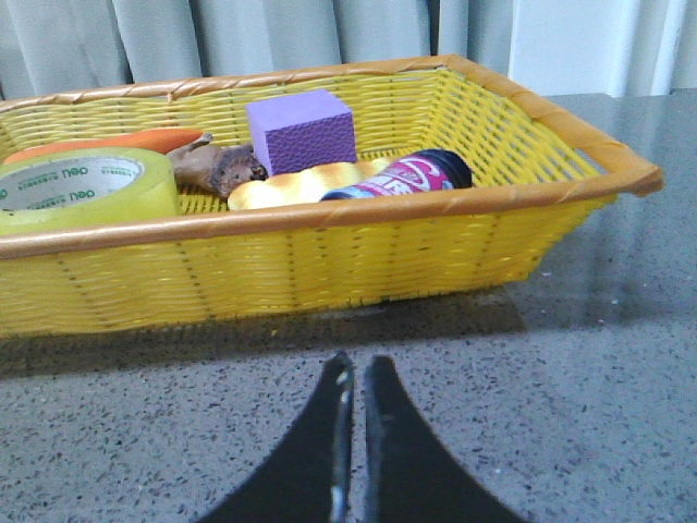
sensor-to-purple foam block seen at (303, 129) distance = 13.2 inches
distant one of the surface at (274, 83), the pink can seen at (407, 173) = the surface at (274, 83)
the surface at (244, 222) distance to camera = 7.7 inches
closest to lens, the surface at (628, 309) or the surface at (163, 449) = the surface at (163, 449)
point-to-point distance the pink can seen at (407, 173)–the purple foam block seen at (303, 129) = 3.8 inches
